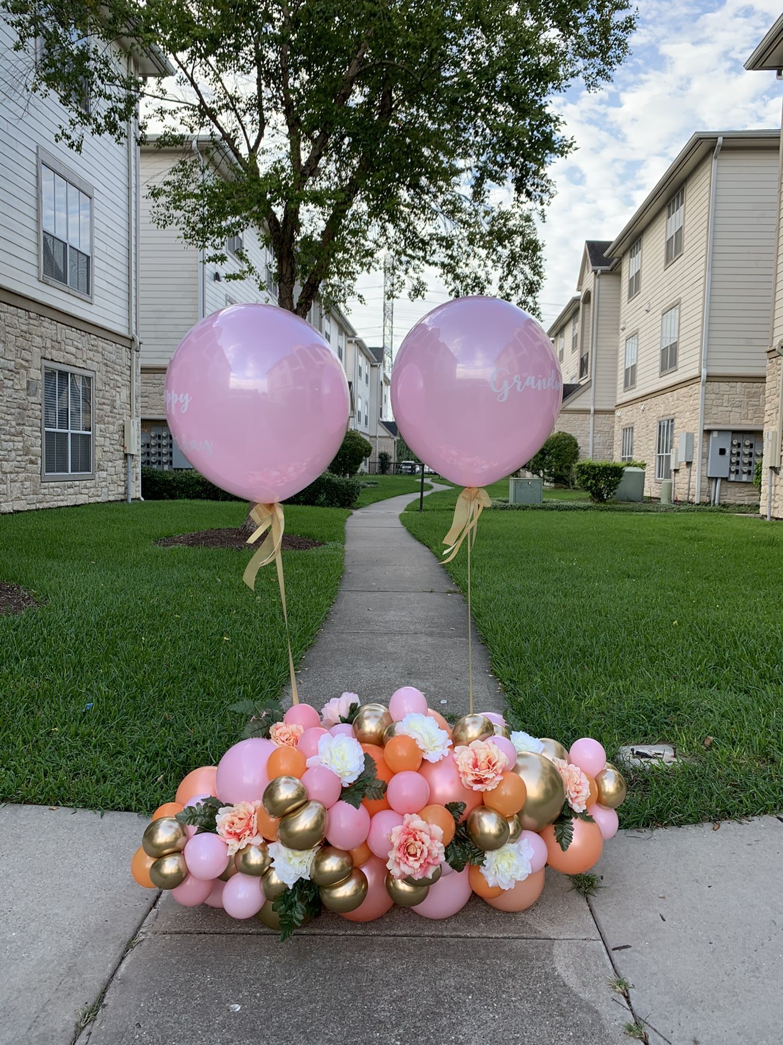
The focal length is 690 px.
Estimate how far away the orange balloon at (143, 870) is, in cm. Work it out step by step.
Edge pixels: (141, 847), (145, 888)
Actual size ~ 11.9 cm
Size in pixels = sqrt((145 - 141)**2 + (888 - 847)**2) = 41 px
Distance from the camera = focal length * actual size / size in pixels = 690 * 11.9 / 41 = 200.3 cm
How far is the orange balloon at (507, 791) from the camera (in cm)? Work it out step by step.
Edge pixels: (519, 776), (488, 808)
Actual size ~ 12.8 cm
Size in pixels = sqrt((519 - 488)**2 + (808 - 776)**2) = 45 px
Distance from the camera = focal length * actual size / size in pixels = 690 * 12.8 / 45 = 196.3 cm
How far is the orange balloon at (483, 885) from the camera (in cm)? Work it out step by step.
Edge pixels: (469, 866), (498, 896)
Actual size ~ 12.1 cm
Size in pixels = sqrt((498 - 469)**2 + (896 - 866)**2) = 42 px
Distance from the camera = focal length * actual size / size in pixels = 690 * 12.1 / 42 = 198.8 cm
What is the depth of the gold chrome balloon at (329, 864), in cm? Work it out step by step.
Edge pixels: (310, 867), (353, 867)
Actual size ~ 11.5 cm
Size in pixels = 353 - 310 = 43 px
Distance from the camera = focal length * actual size / size in pixels = 690 * 11.5 / 43 = 184.5 cm
